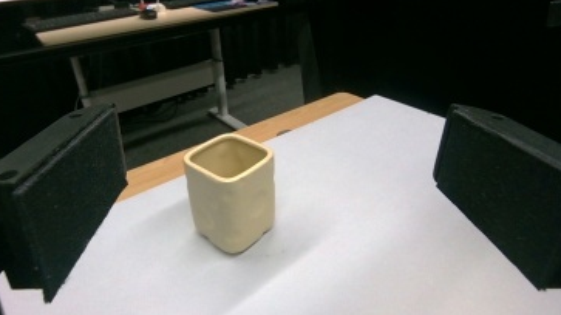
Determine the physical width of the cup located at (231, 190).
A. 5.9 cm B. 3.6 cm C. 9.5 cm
C
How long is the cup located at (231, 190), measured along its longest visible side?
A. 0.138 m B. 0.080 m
A
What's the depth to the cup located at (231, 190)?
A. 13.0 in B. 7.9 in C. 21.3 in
A
